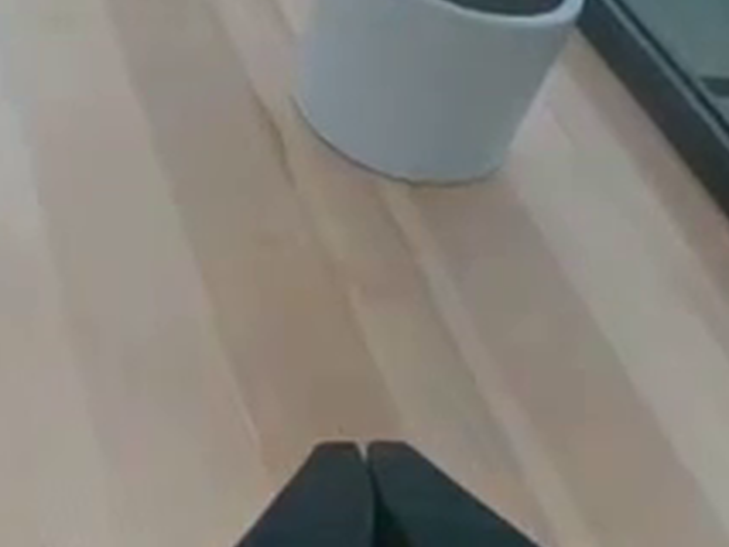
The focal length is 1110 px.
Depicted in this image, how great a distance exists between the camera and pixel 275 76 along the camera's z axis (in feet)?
1.506

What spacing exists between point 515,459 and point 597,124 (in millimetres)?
210

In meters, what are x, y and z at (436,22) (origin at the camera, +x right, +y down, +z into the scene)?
(0.024, -0.086, 0.392)

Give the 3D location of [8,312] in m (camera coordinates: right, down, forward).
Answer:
(-0.107, 0.012, 0.325)

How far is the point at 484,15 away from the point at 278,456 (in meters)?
0.175

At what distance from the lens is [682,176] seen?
1.639 feet

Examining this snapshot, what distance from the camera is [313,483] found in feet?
0.308

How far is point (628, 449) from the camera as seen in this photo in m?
0.367

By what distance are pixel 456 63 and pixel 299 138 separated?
0.069 metres

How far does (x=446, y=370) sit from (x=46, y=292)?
0.131 meters

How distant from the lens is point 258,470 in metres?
0.314

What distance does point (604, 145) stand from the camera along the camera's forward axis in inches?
19.65

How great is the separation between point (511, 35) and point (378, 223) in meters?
0.081

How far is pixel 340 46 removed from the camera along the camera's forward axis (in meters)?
0.417

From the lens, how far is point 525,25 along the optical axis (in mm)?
398

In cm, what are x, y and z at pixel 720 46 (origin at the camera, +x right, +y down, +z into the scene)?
(82.8, -53.2, 272.8)

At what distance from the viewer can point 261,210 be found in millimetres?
396
